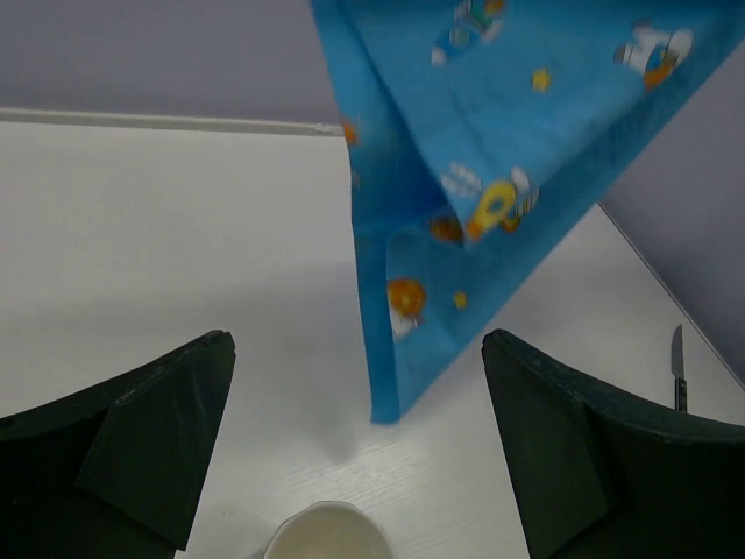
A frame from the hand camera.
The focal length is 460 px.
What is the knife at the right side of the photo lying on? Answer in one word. Table
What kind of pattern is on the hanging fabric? It has a print of small cartoon-like shapes in orange, white and yellow.
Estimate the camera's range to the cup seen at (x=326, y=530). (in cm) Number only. 27.7
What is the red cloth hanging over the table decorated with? The cloth is blue, not red, and it has small colourful cartoon-like figures on it.
